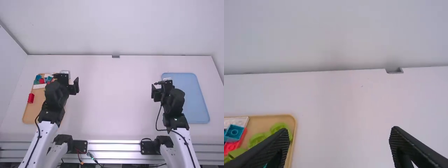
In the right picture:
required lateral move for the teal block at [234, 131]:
Left.
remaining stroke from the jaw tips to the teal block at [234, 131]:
6.9 inches.
